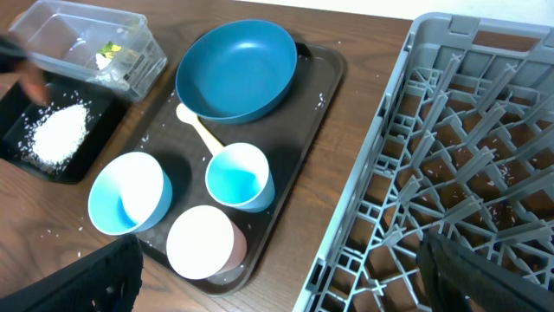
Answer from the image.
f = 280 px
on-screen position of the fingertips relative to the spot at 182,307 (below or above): above
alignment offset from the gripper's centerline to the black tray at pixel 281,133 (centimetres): right 0.9 / down 7.9
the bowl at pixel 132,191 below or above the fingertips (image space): above
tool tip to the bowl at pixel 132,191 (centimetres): 42.0
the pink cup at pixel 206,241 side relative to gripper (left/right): left
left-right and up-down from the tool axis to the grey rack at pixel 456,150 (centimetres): right 23.0 / down 7.1
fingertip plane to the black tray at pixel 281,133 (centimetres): 33.4
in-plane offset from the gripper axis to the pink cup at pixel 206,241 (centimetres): left 7.5 / down 14.0
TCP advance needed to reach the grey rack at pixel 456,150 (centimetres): 25.4
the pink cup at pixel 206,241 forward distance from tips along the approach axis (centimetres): 16.5
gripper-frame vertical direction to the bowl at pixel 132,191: down
